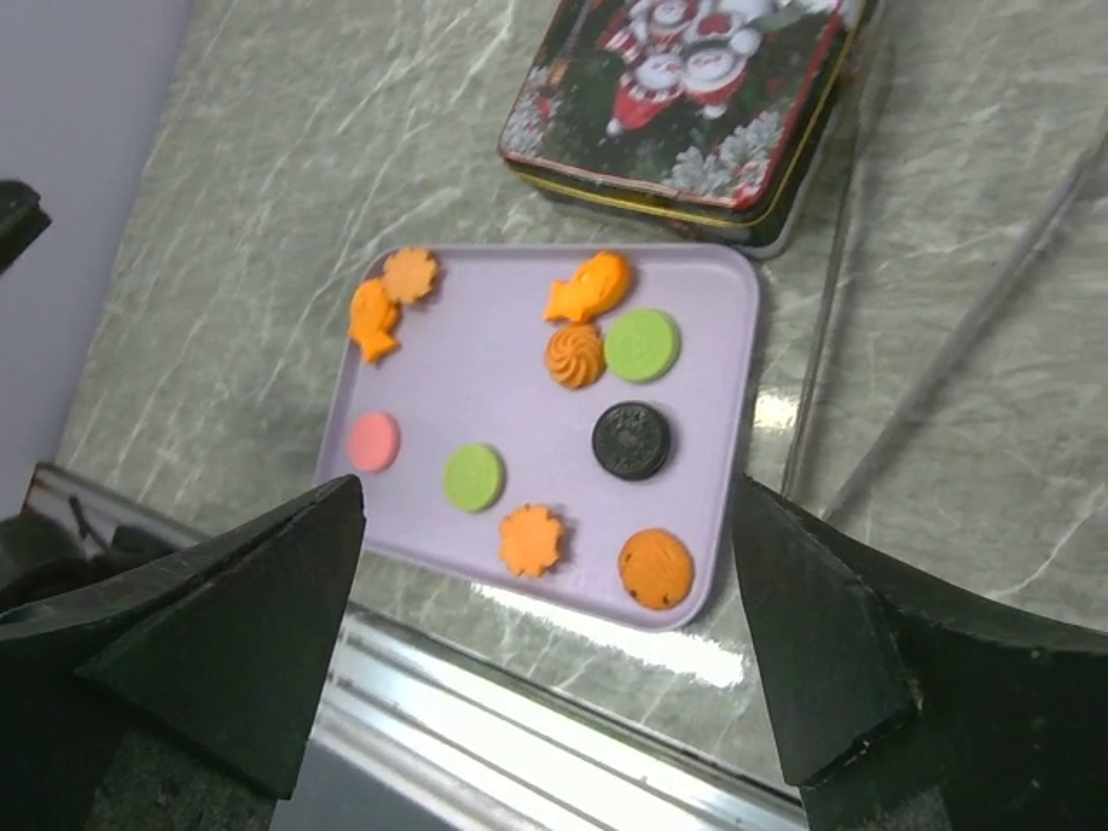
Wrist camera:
Prompt: What is the position of the cookies in cm, measured from the camera along the axes x right, y down, z forward?
Response: (0.3, -3.4, 41.6)

